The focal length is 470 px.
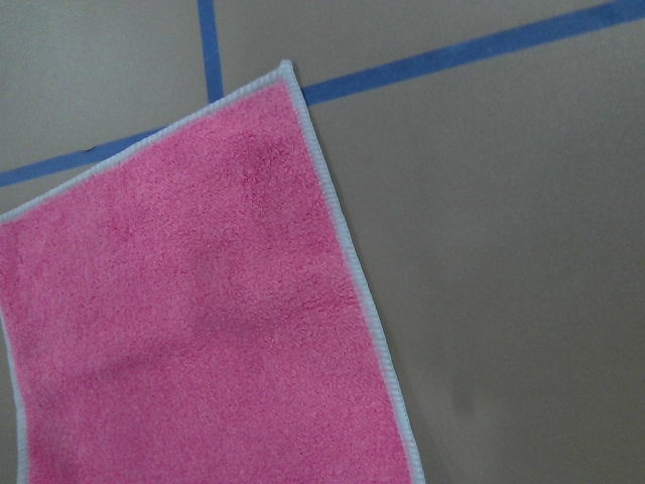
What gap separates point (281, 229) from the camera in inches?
9.25

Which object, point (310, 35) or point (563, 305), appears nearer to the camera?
point (563, 305)

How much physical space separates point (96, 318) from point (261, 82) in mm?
168

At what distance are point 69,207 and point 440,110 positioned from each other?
229 millimetres

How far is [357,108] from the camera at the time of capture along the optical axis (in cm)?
22.4

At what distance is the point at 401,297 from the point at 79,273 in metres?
0.197

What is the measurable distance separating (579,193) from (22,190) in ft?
1.072

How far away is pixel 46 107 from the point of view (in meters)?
0.301

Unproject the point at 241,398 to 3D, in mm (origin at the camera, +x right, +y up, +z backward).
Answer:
(-42, -81, -238)

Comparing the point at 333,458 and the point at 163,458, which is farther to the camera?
the point at 163,458

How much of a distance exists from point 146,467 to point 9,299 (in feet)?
0.475

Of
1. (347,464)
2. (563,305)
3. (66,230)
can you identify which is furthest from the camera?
(66,230)

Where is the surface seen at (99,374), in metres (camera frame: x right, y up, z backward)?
(-0.132, -0.079, -0.273)

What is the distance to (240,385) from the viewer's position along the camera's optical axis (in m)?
0.239

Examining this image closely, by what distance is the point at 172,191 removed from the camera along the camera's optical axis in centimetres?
26.0

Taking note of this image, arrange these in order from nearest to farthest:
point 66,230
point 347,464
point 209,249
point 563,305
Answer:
point 563,305 → point 347,464 → point 209,249 → point 66,230

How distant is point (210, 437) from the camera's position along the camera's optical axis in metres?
0.245

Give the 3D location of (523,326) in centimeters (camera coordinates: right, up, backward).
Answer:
(8.4, -3.6, -19.5)

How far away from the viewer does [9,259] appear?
30.7 centimetres

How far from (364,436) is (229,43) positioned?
0.211 m

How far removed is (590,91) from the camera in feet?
0.615

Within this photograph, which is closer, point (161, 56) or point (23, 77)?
point (161, 56)

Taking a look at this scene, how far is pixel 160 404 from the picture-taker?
0.257 meters
